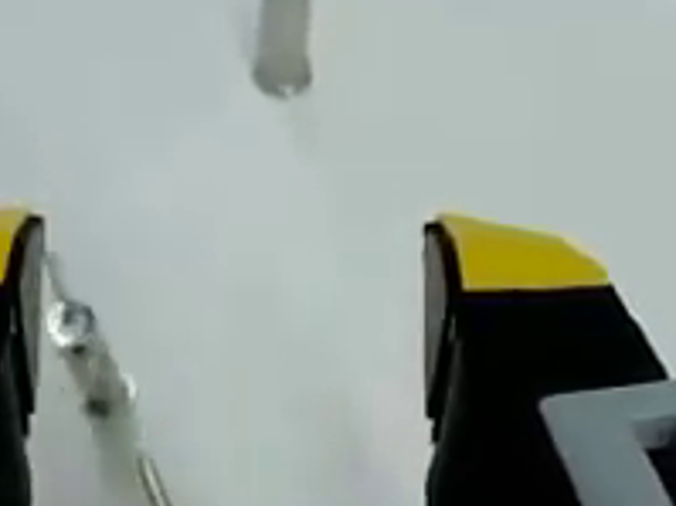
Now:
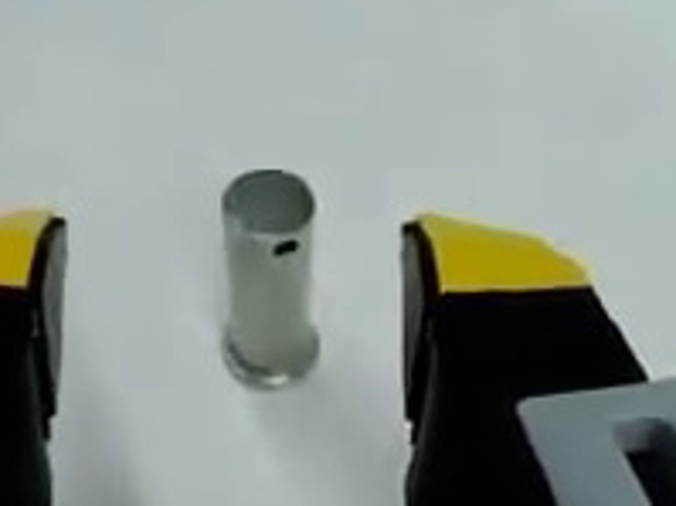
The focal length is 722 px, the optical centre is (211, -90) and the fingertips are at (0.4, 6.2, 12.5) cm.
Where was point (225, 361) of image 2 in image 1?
[254, 82]
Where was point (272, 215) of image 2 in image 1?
out of view
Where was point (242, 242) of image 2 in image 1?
out of view
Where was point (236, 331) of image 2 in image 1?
[262, 59]
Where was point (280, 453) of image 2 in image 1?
[290, 133]
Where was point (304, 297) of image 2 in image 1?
[305, 31]
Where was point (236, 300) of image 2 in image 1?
[263, 35]
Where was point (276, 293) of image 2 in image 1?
[291, 20]
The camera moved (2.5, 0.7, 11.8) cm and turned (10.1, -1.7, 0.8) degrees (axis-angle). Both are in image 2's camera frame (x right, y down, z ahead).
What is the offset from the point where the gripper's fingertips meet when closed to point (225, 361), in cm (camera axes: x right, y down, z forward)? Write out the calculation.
Same point in image 1: (254, 82)
Lens distortion: too large to triangulate
Depth by eye ≈ 16.2 cm
Right of the camera ≈ 0.4 cm
Down from the camera ≈ 11.8 cm
From the fingertips = (right, down, depth) - fingertips = (0.4, 11.8, 16.2) - (0.4, 6.2, 12.5) = (0.0, 5.6, 3.7) cm
Is that point where the fingertips would close? no
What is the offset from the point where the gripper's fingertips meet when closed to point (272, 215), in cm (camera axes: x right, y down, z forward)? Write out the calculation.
Same point in image 1: out of view, so can't triangulate
Depth by eye ≈ 13.4 cm
Right of the camera ≈ 1.2 cm
Down from the camera ≈ 6.1 cm
From the fingertips = (right, down, depth) - fingertips = (1.2, 6.1, 13.4) - (0.4, 6.2, 12.5) = (0.8, -0.1, 0.9) cm
Is that point where the fingertips would close? maybe
